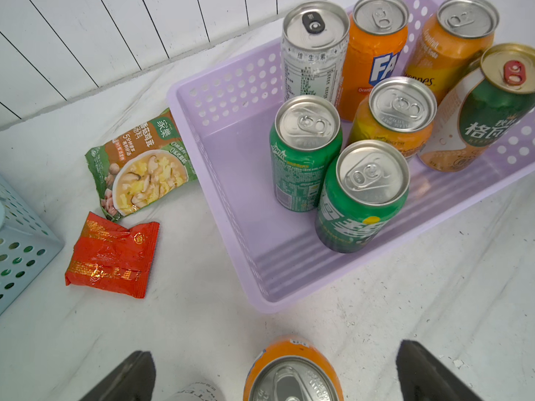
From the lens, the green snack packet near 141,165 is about 32.7 centimetres away.
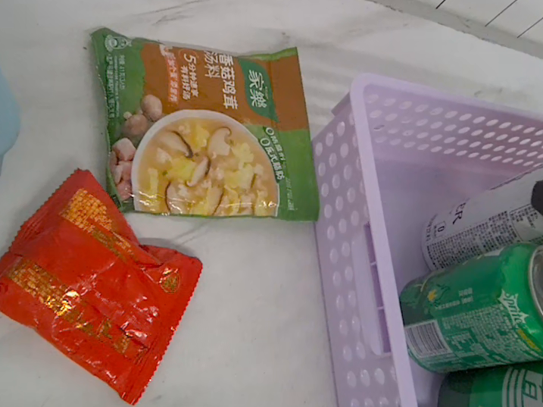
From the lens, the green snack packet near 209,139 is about 33.8 centimetres away.
